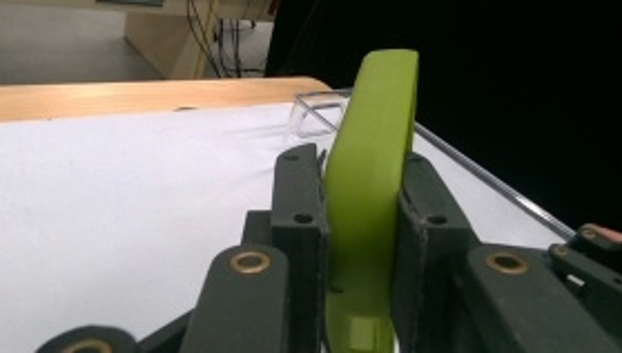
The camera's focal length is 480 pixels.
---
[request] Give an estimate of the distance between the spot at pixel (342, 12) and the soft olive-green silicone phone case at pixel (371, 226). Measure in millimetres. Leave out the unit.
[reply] 1494
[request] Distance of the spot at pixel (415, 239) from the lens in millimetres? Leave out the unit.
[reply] 80
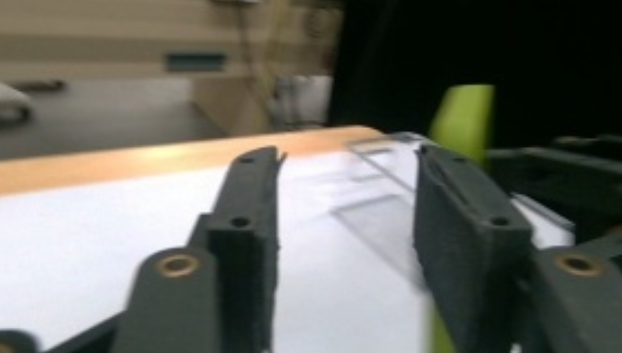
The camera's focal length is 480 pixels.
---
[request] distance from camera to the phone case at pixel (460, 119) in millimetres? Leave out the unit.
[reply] 194
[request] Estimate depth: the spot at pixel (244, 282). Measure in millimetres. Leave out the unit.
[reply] 77
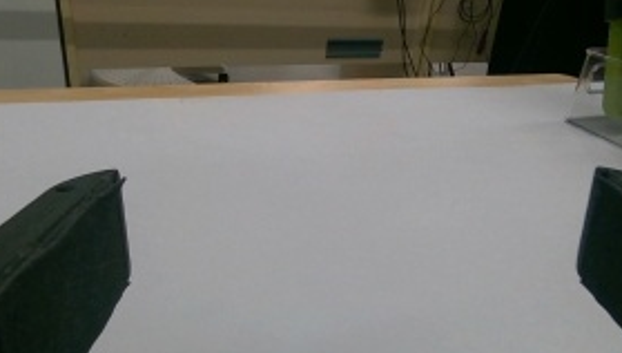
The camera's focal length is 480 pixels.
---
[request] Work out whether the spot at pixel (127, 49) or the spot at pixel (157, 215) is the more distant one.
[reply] spot at pixel (127, 49)
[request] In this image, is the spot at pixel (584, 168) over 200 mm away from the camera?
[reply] yes
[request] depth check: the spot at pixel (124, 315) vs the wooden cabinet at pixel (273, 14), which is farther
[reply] wooden cabinet at pixel (273, 14)
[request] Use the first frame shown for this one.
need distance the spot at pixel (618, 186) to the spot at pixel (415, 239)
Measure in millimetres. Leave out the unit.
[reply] 1124
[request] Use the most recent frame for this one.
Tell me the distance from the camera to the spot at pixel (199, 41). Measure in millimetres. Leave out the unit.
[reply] 1455
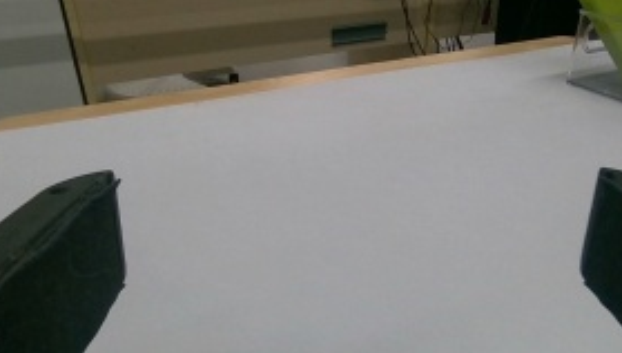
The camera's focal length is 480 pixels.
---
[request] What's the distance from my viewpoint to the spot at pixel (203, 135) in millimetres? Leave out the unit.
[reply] 401
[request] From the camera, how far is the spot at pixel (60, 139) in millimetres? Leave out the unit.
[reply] 393
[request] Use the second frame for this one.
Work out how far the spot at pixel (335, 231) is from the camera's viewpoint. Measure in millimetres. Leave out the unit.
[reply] 445
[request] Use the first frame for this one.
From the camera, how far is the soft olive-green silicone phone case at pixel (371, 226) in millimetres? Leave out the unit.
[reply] 91
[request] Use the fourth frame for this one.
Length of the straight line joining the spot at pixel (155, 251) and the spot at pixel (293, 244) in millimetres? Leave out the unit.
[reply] 77
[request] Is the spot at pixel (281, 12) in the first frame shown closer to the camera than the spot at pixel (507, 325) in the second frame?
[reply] no
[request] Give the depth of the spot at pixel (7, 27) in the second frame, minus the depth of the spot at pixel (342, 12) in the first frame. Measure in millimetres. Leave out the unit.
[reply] -273
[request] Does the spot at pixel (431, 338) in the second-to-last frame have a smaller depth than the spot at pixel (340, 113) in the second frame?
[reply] yes
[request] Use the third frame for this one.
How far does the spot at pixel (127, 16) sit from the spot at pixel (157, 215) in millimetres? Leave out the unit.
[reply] 1254
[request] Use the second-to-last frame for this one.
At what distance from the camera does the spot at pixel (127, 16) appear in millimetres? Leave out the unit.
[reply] 1346
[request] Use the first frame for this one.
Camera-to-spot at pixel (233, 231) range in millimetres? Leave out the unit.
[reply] 349
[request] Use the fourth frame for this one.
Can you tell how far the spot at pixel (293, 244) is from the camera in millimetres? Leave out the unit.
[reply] 271
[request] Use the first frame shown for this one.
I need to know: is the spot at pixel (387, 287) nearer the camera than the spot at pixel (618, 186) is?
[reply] yes
